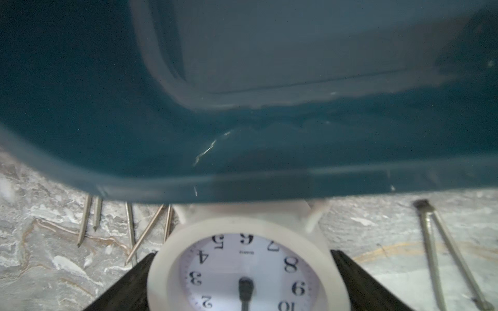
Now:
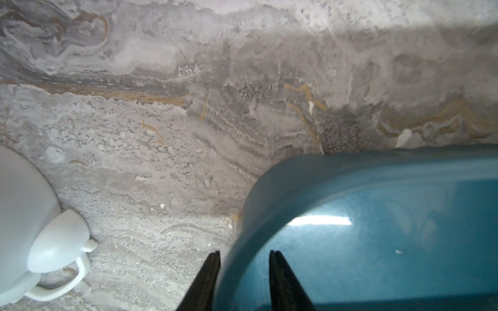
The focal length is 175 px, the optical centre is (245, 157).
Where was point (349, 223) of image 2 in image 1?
out of view
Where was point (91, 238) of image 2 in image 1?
out of view
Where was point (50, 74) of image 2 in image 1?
out of view
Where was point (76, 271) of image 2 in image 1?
out of view
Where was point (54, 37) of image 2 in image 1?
out of view
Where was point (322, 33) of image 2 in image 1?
out of view
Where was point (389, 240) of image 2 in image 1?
out of view
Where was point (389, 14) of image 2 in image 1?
out of view
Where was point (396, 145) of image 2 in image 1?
out of view
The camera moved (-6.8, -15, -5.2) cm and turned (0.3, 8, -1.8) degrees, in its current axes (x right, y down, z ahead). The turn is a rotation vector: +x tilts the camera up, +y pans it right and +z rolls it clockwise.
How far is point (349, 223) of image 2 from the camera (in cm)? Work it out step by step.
In image 1: out of view, so can't triangulate
Estimated depth ≈ 11.9 cm
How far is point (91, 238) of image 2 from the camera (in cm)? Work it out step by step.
In image 1: out of view, so can't triangulate
Estimated depth ≈ 12.1 cm
